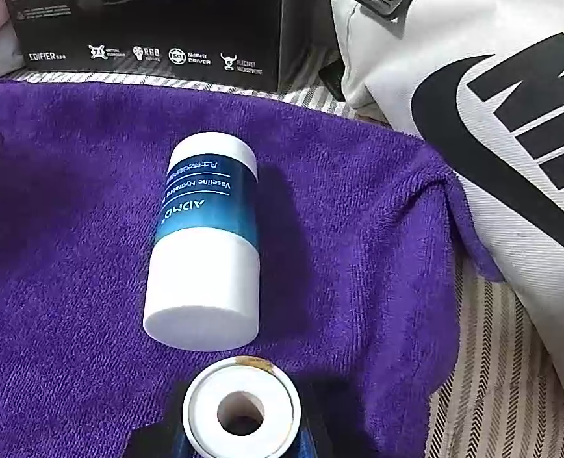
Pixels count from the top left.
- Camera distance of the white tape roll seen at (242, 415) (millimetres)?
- That's 100 mm.
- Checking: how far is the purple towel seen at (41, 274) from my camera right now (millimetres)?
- 144 mm, roughly.
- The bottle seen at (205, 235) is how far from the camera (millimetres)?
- 117 mm, roughly.
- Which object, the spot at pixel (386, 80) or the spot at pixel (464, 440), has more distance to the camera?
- The spot at pixel (386, 80), I'd say.
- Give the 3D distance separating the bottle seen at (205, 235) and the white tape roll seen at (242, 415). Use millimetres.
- Somewhere around 53 mm.
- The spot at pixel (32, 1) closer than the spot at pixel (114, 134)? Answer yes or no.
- No.
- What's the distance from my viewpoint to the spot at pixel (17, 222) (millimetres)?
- Somewhere near 160 mm.
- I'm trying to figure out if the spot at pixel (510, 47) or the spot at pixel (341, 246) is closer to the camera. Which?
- The spot at pixel (510, 47) sits closer.
